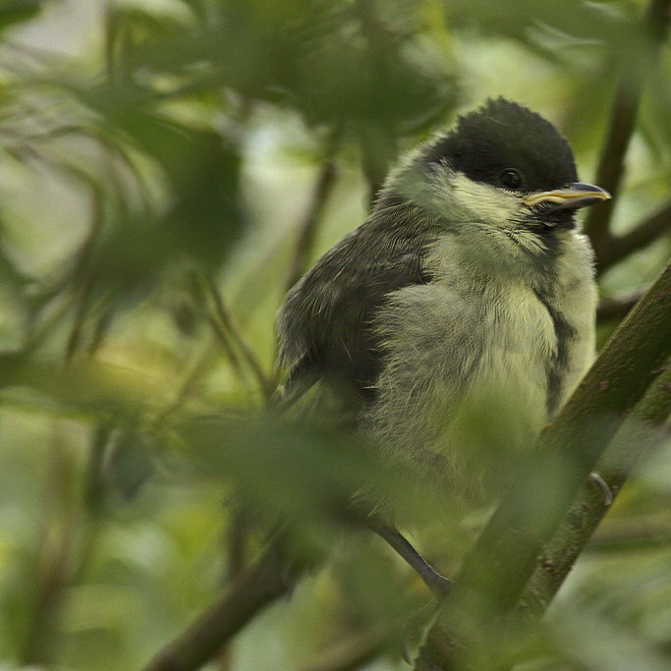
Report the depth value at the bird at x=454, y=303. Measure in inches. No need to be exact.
The depth is 10 inches.
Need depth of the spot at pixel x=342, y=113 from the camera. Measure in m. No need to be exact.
About 0.17 meters from the camera.
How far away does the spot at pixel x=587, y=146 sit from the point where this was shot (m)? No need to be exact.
It's 0.32 meters away.
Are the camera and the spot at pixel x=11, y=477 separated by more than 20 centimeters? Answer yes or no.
Yes.
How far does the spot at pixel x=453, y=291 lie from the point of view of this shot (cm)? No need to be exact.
Roughly 26 centimeters.
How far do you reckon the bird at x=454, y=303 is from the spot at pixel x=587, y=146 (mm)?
approx 69 millimeters
